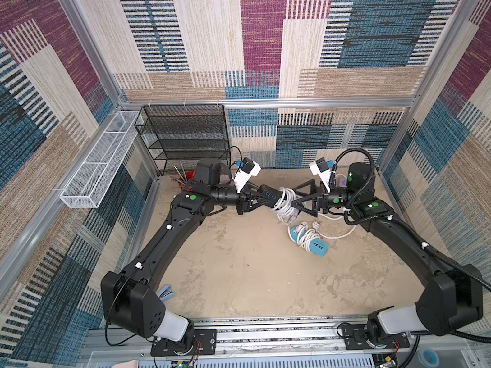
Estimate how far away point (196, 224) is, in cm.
54.7
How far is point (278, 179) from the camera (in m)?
1.21
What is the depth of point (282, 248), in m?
0.95
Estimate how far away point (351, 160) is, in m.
1.24
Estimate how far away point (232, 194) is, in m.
0.64
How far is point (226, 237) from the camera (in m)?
0.99
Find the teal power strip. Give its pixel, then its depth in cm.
(318, 247), 88.9 cm
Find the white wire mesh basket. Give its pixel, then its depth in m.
(89, 186), 0.720 m
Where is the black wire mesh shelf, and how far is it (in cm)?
(171, 134), 110.2 cm
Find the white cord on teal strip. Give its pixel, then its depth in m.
(301, 234), 0.915 m
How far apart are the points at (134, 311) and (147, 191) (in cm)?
89.8
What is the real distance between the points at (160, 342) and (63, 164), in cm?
61.6
